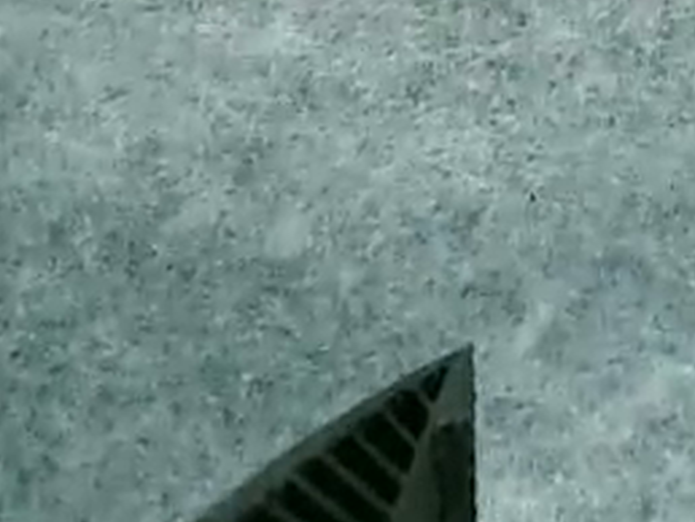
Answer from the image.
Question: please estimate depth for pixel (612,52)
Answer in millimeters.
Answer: About 199 mm.

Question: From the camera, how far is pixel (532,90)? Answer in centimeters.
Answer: Estimated at 19.9 cm.

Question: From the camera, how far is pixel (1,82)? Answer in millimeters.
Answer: It's roughly 211 mm from the lens.

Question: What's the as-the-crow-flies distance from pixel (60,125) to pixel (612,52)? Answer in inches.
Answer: 3.6 in

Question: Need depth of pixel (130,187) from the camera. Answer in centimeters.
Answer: 20.2 cm, roughly.

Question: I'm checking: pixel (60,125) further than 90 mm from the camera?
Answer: yes

